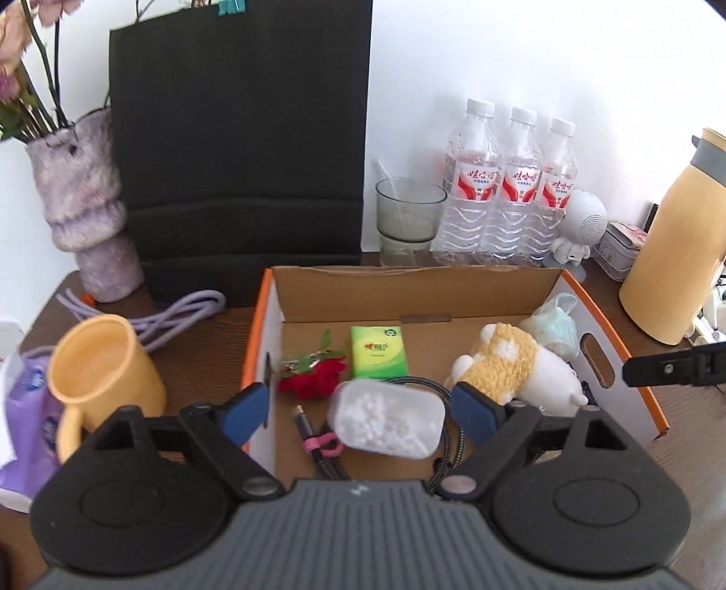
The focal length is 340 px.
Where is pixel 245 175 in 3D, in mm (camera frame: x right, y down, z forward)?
(-108, -119, 288)

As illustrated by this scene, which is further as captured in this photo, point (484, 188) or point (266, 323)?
point (484, 188)

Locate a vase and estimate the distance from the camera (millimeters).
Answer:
[86,213], 278 millimeters

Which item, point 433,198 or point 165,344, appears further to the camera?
point 433,198

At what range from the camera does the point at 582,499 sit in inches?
1.83

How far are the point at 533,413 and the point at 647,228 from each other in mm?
674

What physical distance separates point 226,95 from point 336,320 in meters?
0.250

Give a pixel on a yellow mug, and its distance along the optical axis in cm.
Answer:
(100, 368), 24.3 cm

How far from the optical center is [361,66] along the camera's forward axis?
0.747ft

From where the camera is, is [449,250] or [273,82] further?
[449,250]

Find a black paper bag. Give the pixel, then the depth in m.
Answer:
[241,150], 0.272 m

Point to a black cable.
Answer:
[322, 461]

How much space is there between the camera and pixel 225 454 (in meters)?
0.070

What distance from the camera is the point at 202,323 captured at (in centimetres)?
35.1

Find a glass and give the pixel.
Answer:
(409, 213)

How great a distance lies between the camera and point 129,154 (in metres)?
0.252

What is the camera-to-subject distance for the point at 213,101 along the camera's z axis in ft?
0.785

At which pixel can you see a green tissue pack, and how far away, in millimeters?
(377, 352), 307 millimeters

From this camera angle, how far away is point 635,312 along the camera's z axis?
0.381 metres

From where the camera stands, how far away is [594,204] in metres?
0.391

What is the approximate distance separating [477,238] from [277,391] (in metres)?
0.313

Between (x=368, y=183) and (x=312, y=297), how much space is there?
17.4 centimetres

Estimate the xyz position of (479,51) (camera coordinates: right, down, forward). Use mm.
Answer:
(143, -303, 306)
